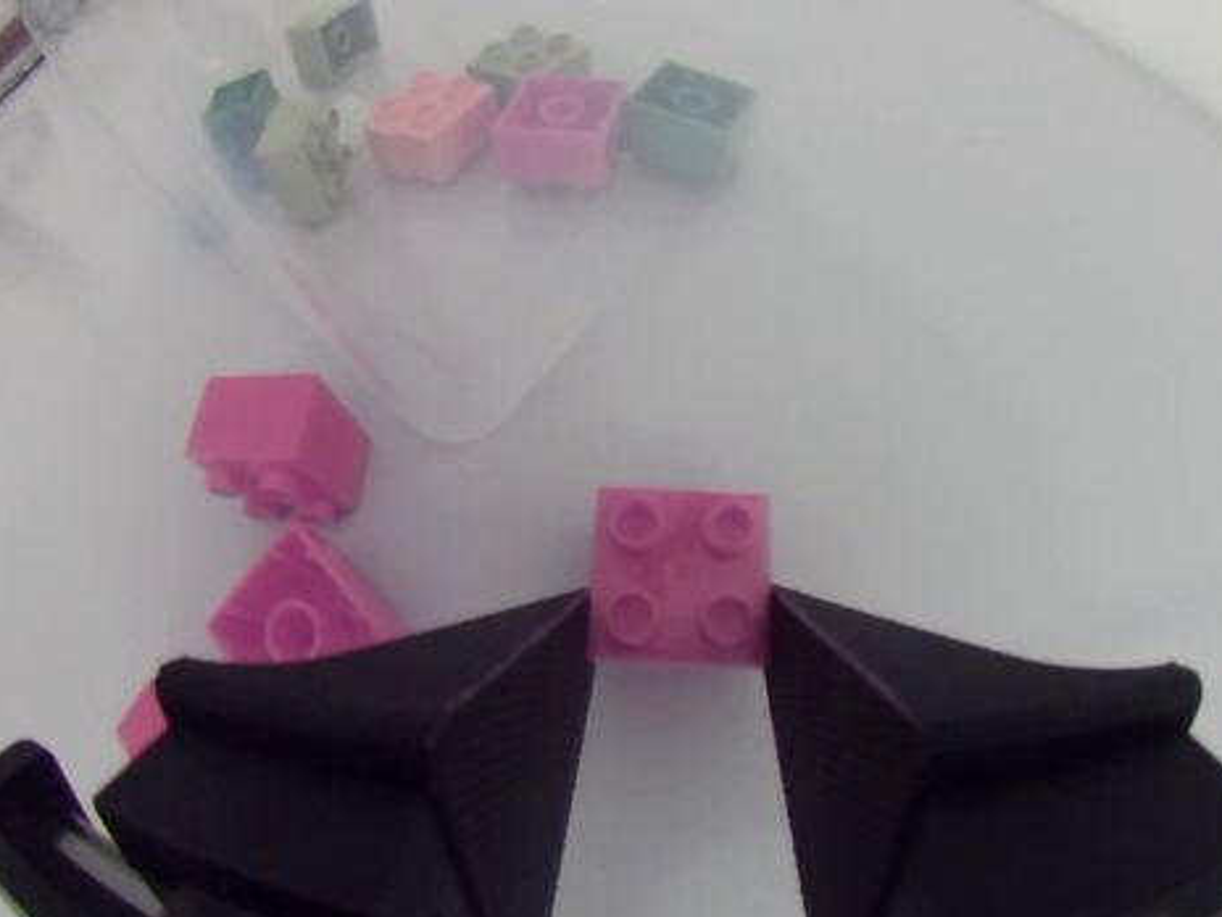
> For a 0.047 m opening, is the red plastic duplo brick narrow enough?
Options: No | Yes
Yes
